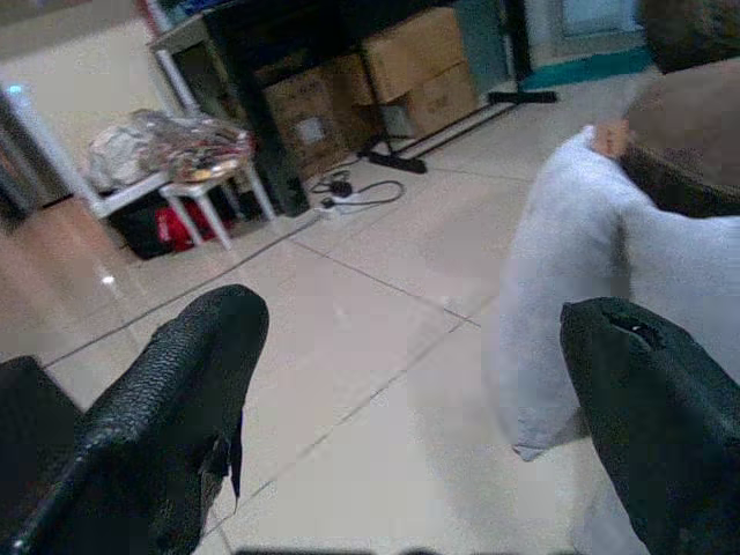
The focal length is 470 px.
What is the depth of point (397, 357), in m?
0.918
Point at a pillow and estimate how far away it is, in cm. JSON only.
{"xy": [567, 253], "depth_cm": 52.3}
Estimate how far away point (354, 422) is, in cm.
82.1
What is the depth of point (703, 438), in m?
0.065
